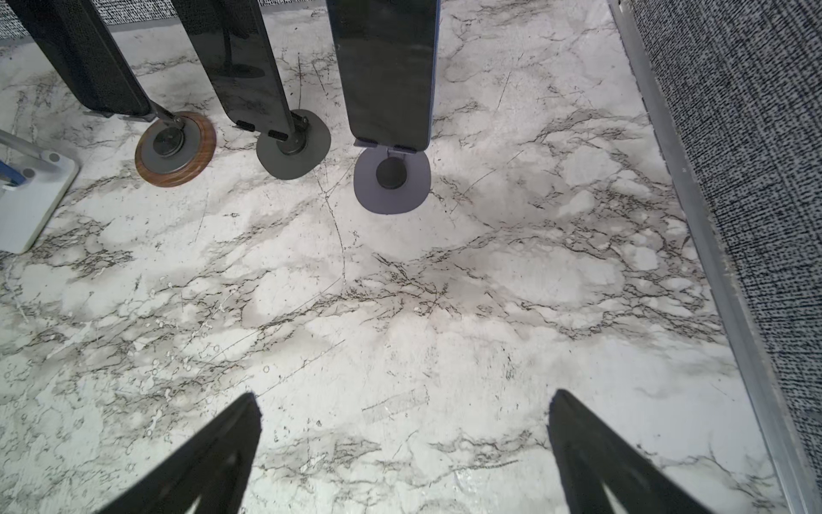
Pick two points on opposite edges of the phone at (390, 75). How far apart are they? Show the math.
Real size ≈ 7.0 cm
Opposite edges: (340, 75), (434, 75)
Size in pixels = 434 - 340 = 94 px
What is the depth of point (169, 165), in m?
0.32
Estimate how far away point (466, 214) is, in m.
0.29
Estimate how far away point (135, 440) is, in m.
0.25
